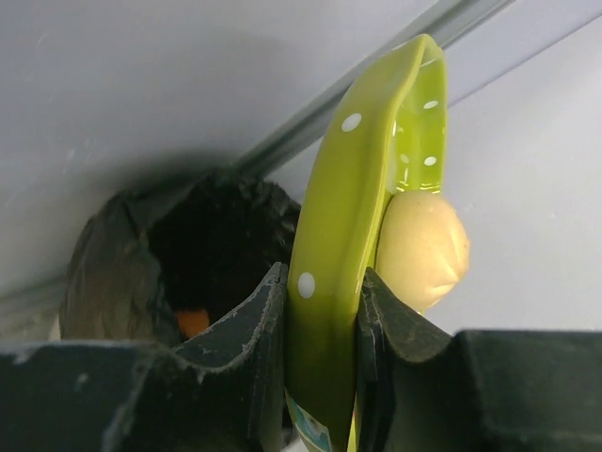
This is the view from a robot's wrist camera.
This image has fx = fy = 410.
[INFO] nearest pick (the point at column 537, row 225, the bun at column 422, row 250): The bun at column 422, row 250
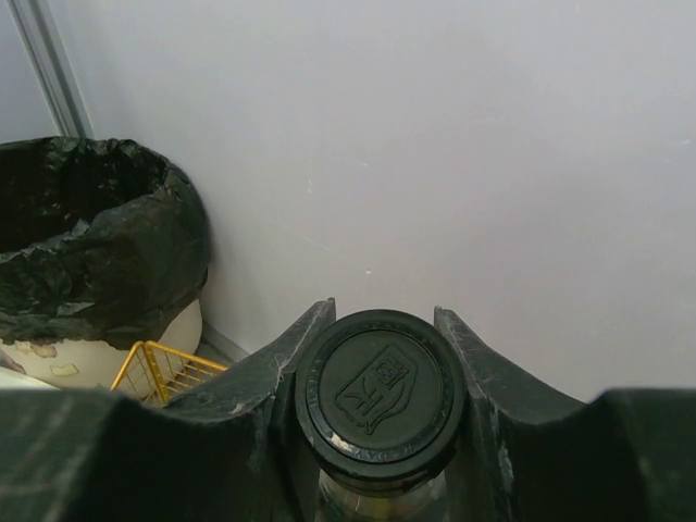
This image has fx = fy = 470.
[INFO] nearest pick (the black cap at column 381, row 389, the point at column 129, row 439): The point at column 129, row 439
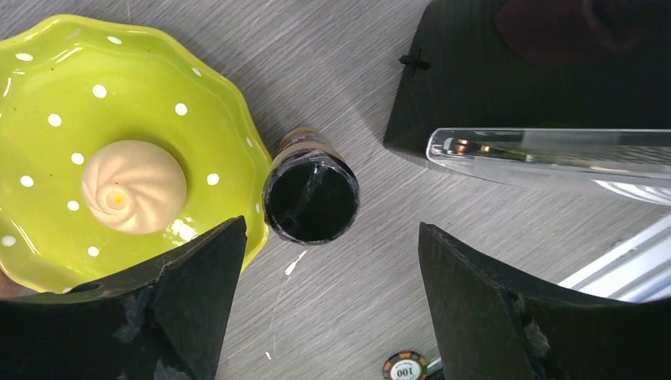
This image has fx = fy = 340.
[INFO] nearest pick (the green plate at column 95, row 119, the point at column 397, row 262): The green plate at column 95, row 119
